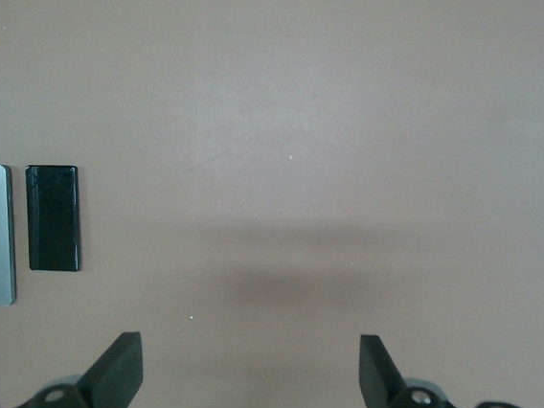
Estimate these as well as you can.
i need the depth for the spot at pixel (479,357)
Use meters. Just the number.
0.560
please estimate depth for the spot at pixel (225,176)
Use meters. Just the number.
0.542
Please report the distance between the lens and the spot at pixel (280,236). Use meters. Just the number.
0.548
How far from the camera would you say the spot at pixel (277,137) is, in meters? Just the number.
0.535
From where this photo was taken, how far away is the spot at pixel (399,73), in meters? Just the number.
0.523
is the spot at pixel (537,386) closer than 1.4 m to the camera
yep
